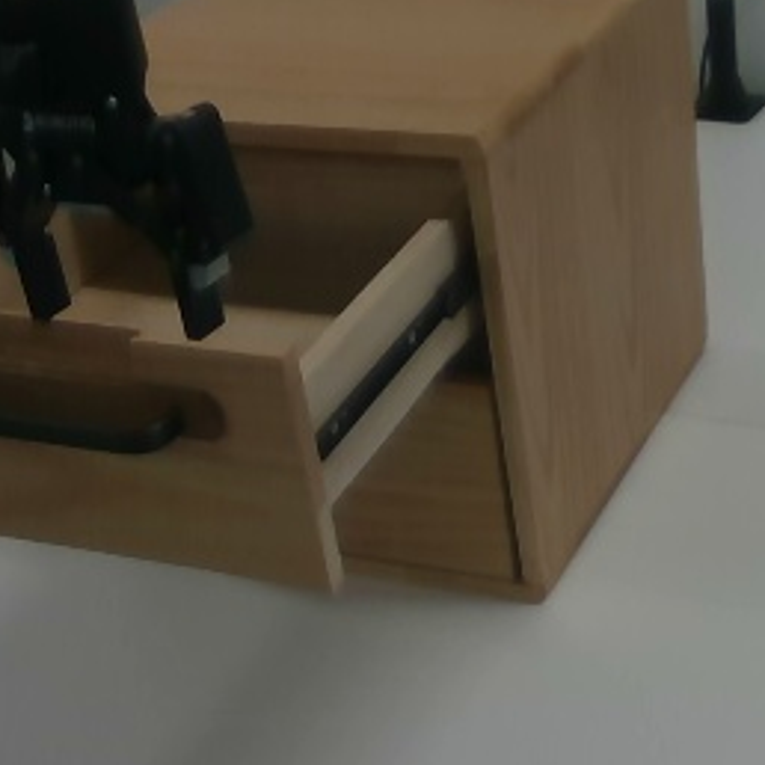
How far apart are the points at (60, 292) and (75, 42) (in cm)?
15.2
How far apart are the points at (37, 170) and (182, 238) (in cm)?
7.2
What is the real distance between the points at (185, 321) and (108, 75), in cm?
11.2
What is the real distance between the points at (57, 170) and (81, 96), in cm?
5.3
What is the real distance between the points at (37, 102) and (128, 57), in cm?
4.3
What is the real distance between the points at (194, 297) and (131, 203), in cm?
5.0
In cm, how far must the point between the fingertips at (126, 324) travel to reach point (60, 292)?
4.4
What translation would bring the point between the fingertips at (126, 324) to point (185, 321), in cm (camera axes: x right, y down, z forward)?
3.3, 0.2, -3.6
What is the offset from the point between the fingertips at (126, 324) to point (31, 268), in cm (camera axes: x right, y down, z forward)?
-4.4, -2.6, 0.2
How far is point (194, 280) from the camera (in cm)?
78.4
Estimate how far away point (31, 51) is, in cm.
72.9
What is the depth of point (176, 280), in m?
0.784
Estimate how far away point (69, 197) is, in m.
0.791
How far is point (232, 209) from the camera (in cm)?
77.1
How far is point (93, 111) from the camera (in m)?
0.758
